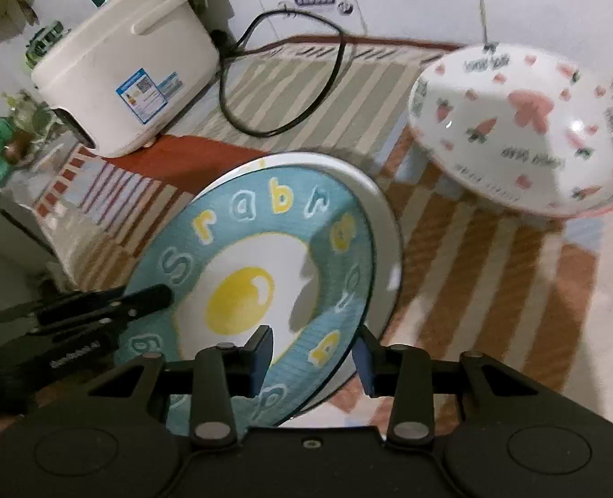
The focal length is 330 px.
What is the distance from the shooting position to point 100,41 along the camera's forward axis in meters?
0.291

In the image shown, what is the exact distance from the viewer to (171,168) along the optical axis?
38.1cm

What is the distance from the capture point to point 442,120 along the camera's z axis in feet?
0.819

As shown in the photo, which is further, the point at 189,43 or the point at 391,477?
the point at 189,43

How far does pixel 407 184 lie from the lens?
0.243 meters

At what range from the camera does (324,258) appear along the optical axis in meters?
0.195

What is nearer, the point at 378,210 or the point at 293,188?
the point at 378,210

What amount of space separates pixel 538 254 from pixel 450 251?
61mm

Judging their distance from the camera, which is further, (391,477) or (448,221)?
(448,221)

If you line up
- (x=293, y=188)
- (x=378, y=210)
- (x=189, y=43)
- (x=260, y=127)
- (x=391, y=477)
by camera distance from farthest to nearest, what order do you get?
(x=189, y=43), (x=260, y=127), (x=293, y=188), (x=378, y=210), (x=391, y=477)

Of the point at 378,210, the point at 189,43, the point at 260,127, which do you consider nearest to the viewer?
the point at 378,210

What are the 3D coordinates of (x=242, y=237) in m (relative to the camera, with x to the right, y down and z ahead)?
(-0.044, -0.008, 0.231)

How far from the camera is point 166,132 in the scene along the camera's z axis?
1.437ft

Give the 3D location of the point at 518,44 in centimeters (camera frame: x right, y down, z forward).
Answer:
(22.0, -21.7, 25.2)

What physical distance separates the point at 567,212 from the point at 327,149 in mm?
206

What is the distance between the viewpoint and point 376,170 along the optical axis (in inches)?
10.30

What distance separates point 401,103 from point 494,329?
0.219 meters

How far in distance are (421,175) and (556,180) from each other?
10.9 centimetres

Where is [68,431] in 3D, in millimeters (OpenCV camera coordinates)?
(-47, 35, 46)

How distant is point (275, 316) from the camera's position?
0.198 meters

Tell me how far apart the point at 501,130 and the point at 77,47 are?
45.9 cm

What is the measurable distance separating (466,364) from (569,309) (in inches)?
5.52

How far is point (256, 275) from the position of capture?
8.51 inches
